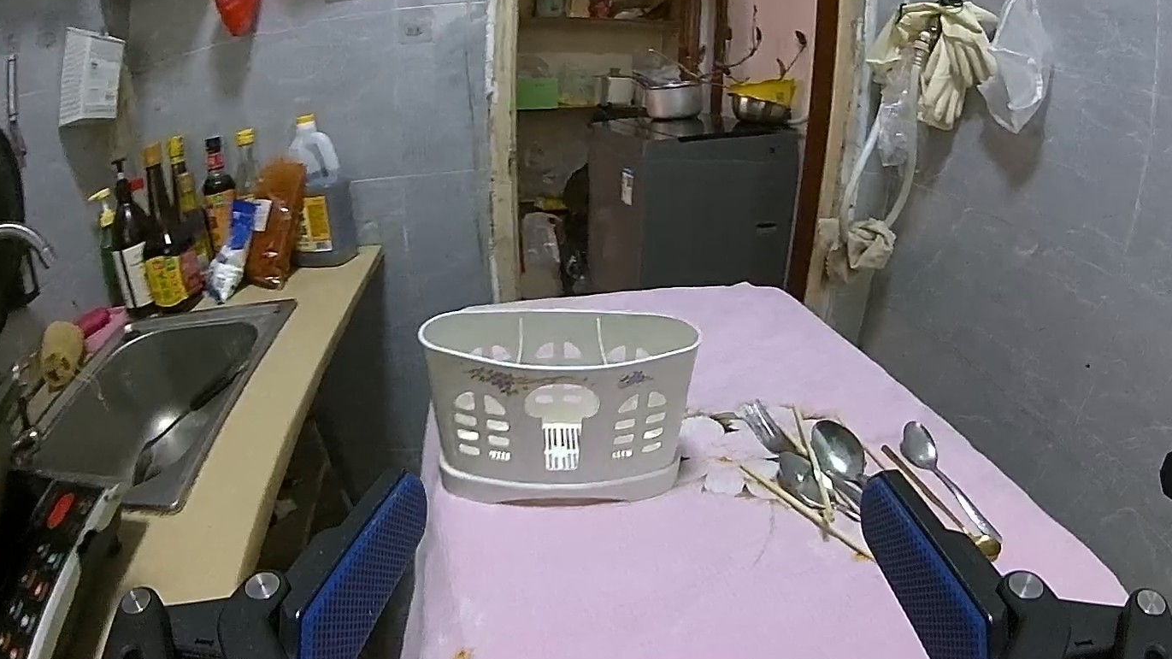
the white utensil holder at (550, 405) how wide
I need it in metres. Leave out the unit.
0.174
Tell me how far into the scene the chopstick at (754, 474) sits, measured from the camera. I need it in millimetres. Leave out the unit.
401
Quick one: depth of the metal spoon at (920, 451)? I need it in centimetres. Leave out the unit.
40.4
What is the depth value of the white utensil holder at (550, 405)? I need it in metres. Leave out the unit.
0.327
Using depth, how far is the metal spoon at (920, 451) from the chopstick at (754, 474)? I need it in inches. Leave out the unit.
6.0
